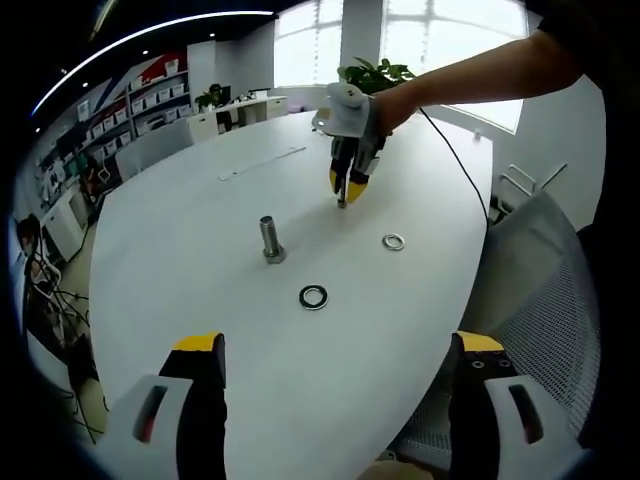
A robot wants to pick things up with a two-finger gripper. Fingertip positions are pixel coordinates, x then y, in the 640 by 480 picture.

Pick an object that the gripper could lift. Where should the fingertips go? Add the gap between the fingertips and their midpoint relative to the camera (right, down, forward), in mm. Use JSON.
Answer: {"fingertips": [[257, 240], [282, 236]], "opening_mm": 35, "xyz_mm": [-82, -8, 270]}

